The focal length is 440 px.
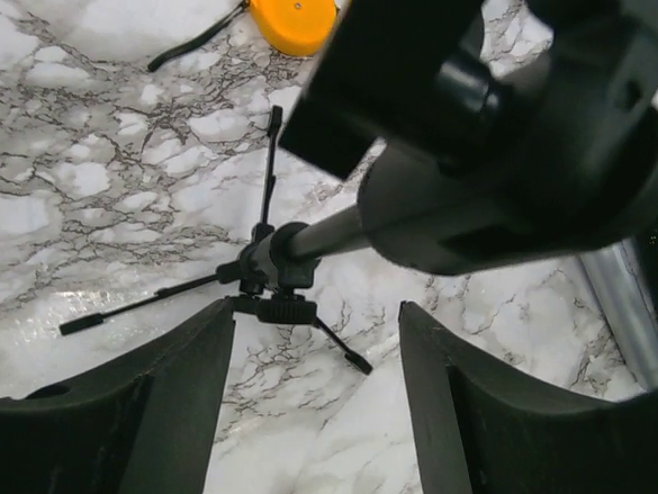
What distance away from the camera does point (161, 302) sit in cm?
28.6

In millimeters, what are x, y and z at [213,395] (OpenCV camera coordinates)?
(-33, 43, 126)

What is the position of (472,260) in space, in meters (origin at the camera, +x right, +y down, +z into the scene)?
(0.018, 0.002, 0.054)

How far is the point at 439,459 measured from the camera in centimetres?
9.6

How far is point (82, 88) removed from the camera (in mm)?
284

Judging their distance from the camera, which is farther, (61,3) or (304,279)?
(61,3)

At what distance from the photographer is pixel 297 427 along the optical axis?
0.999 ft

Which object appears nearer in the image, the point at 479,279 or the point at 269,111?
the point at 269,111

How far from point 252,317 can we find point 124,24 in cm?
21.4

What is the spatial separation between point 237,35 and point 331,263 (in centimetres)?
17.7

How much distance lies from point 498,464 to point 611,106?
5.0cm

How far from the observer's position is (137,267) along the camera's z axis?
283 mm

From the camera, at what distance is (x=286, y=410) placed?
0.303m

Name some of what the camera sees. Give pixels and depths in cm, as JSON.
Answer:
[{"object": "tripod hub", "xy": [272, 276], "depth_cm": 16.2}]

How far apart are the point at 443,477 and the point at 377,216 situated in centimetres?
6.5

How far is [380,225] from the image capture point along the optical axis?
6.2 centimetres

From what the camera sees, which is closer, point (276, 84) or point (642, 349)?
point (276, 84)

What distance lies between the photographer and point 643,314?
0.369 metres
